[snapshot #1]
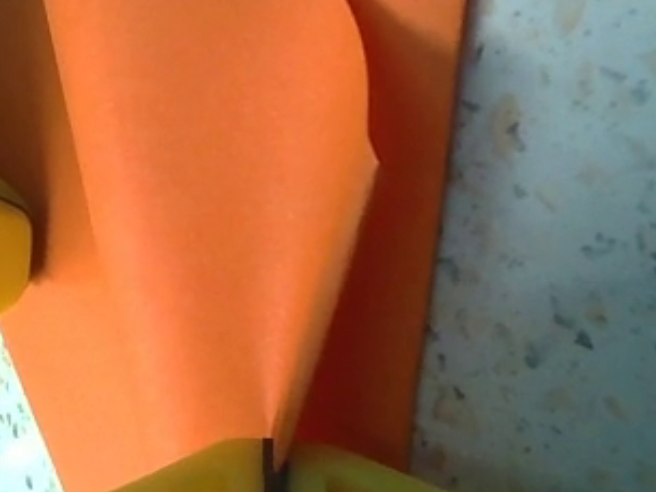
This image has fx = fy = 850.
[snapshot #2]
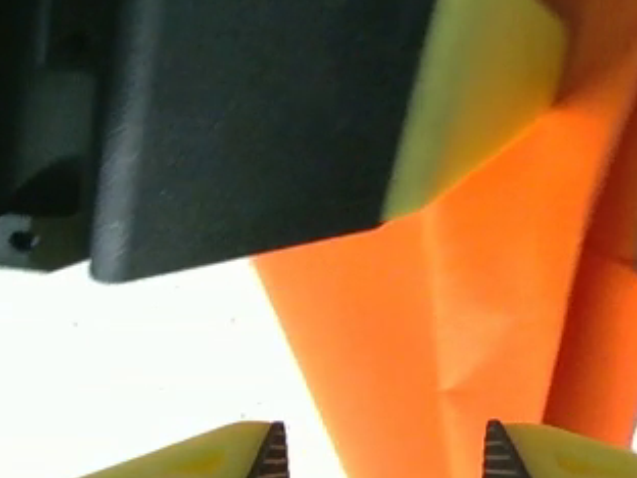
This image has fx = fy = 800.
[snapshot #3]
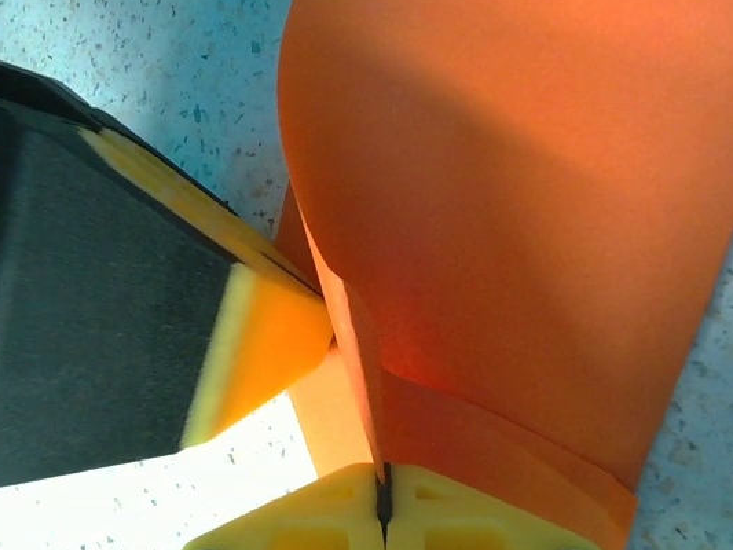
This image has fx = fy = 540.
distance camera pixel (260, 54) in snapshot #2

The depth of pixel (260, 54) in snapshot #2 is 8.5 centimetres.

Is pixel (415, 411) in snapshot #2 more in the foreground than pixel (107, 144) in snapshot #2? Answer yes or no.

no

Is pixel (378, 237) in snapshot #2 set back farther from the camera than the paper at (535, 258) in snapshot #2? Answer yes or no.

yes

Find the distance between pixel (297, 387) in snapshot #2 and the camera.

The camera's distance to pixel (297, 387) in snapshot #2 comes out to 18.0 centimetres.

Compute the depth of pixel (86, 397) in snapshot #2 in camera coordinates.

From where the picture was taken, pixel (86, 397) in snapshot #2 is about 25.2 centimetres away.

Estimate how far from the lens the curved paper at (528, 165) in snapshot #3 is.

The camera's distance to the curved paper at (528, 165) in snapshot #3 comes out to 10.2 centimetres.

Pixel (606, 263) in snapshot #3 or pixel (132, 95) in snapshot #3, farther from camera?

As for pixel (606, 263) in snapshot #3 and pixel (132, 95) in snapshot #3, the farther away is pixel (132, 95) in snapshot #3.

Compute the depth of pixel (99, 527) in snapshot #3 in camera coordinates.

From the lens, pixel (99, 527) in snapshot #3 is about 18.1 centimetres away.

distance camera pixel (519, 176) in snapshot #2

Measured from the camera, pixel (519, 176) in snapshot #2 is 12.9 centimetres away.

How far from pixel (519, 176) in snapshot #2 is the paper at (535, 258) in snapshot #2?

The distance from the paper at (535, 258) in snapshot #2 to pixel (519, 176) in snapshot #2 is 1.4 centimetres.

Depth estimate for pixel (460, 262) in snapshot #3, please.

The camera depth at pixel (460, 262) in snapshot #3 is 10.9 centimetres.

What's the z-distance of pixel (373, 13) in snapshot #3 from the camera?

Pixel (373, 13) in snapshot #3 is at a depth of 12.2 centimetres.

